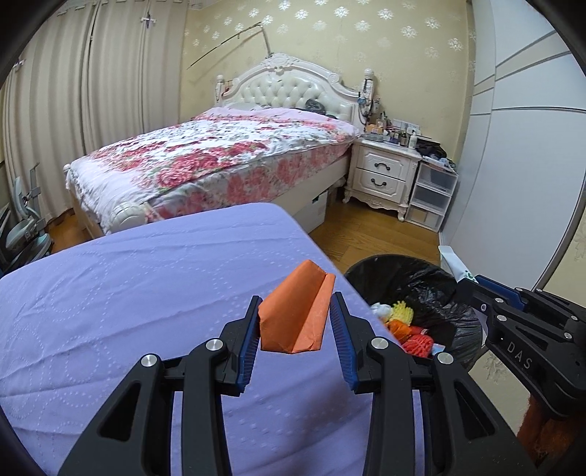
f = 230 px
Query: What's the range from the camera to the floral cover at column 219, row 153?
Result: 669 mm.
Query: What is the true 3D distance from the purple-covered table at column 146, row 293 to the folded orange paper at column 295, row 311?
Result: 200 mm.
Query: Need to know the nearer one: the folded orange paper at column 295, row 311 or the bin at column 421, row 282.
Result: The folded orange paper.
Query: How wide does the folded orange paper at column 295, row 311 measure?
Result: 34 mm.
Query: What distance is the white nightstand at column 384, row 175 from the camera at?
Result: 1555 mm.
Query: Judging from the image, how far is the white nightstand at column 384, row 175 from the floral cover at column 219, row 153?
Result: 1300 mm.
